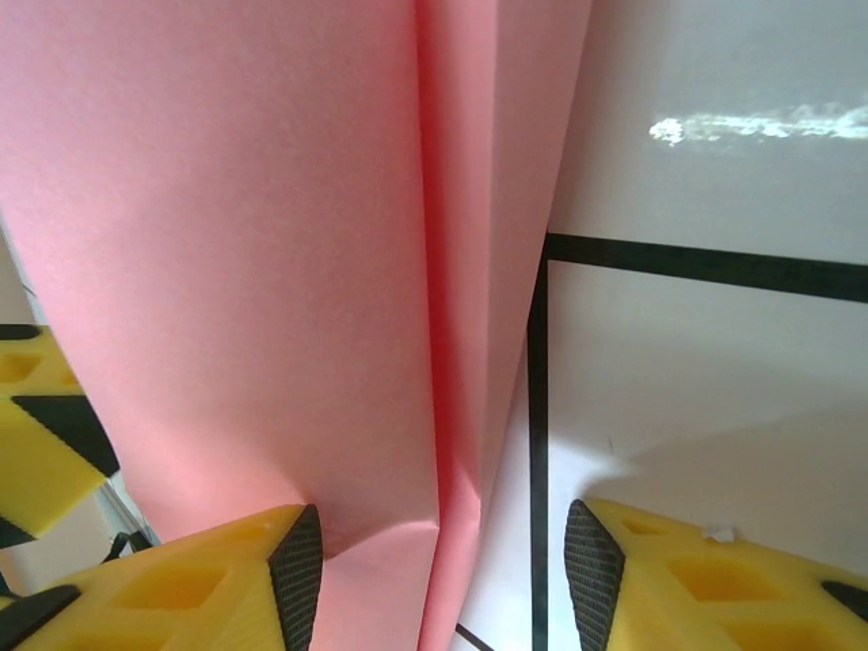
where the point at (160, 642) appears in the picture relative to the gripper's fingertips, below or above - Below
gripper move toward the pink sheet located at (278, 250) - Left by 0.02 metres / up by 0.05 metres / back by 0.00 metres
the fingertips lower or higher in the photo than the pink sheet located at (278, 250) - Lower
